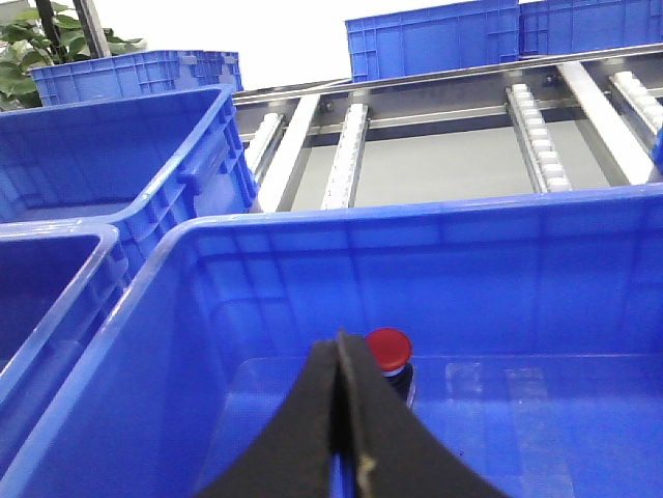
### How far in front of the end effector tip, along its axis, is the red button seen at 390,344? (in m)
about 0.234 metres

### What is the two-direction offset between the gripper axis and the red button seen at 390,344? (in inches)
right: 1.6 inches, down: 5.5 inches

